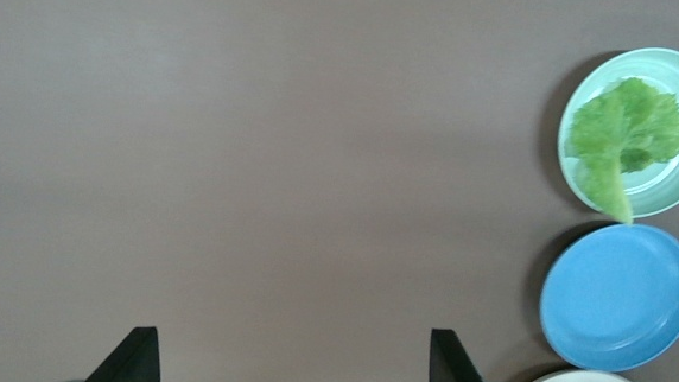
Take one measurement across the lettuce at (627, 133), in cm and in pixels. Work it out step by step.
Physical span: about 14.0 cm
Endpoints: (584, 193), (658, 92)
Apparent span = sqrt((658 - 584)^2 + (193 - 92)^2) = 125 px
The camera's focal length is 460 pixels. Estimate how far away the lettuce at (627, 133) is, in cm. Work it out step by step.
Distance from the camera = focal length * physical span / apparent span = 460 * 14.0 / 125 = 51.5 cm
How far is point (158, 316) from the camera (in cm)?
57.6
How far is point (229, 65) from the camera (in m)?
0.523
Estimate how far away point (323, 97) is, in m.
0.534
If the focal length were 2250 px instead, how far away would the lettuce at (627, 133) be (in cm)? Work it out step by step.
Distance from the camera = focal length * physical span / apparent span = 2250 * 14.0 / 125 = 252.0 cm
